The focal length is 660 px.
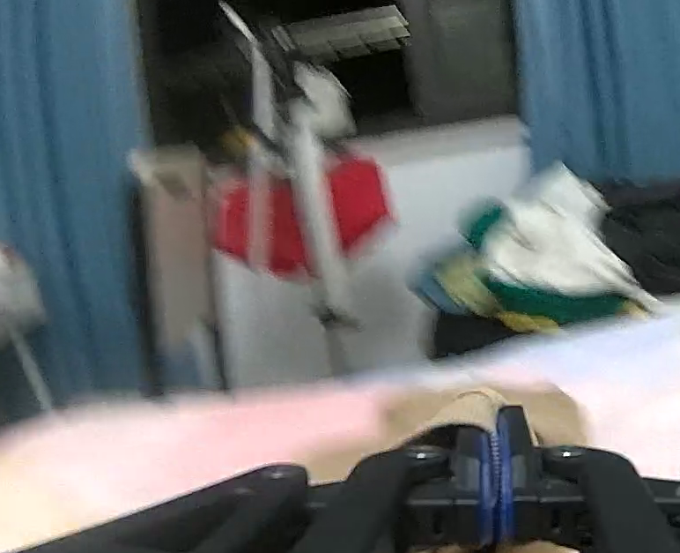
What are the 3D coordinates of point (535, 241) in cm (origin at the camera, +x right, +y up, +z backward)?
(40.3, 7.4, -132.3)

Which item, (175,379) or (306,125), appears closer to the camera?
(306,125)

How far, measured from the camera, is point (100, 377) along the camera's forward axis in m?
2.09

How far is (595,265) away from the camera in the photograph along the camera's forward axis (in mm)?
1229

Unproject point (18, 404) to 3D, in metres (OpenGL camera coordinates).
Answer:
(-1.162, -0.438, -2.111)

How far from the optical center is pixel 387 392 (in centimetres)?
66.6

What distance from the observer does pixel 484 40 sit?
1.86 meters

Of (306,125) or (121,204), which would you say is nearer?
(306,125)

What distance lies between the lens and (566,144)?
1.65 metres

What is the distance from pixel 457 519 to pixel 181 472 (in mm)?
534

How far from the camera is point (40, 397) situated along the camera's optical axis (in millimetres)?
1987

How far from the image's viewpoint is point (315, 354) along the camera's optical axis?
186.5 centimetres

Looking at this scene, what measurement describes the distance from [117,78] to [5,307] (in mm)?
775

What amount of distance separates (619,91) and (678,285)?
0.68m

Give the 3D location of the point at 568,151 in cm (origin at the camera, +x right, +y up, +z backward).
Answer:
(60.2, 33.8, -165.8)

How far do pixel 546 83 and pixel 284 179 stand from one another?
0.73 metres

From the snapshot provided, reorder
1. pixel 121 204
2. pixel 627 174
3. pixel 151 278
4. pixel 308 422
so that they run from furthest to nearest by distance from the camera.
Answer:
1. pixel 121 204
2. pixel 627 174
3. pixel 151 278
4. pixel 308 422

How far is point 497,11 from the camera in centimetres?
183.7

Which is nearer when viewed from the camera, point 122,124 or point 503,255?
point 503,255

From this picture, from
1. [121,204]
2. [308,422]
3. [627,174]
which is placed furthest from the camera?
[121,204]

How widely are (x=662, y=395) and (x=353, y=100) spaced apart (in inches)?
67.67

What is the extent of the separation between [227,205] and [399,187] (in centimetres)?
55.3

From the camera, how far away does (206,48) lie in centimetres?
221.0
